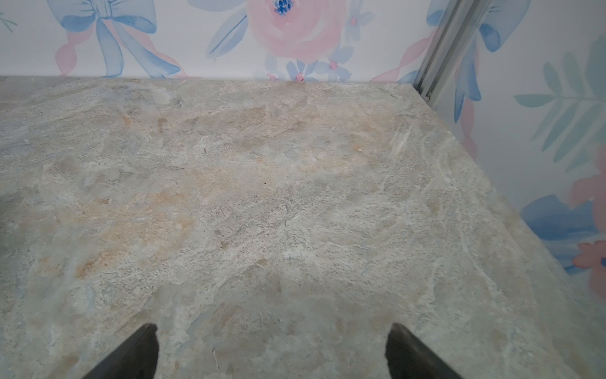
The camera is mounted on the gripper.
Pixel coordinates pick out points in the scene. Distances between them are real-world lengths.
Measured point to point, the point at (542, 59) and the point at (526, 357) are 11.0 in apart.
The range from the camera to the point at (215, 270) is 7.4 in.
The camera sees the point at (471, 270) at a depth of 9.1 in.
